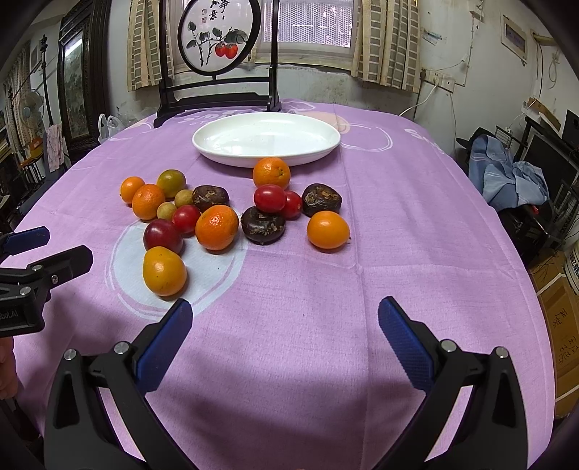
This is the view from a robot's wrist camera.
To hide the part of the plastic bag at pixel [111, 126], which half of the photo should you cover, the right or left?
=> left
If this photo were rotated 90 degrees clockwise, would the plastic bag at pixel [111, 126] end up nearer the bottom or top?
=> top
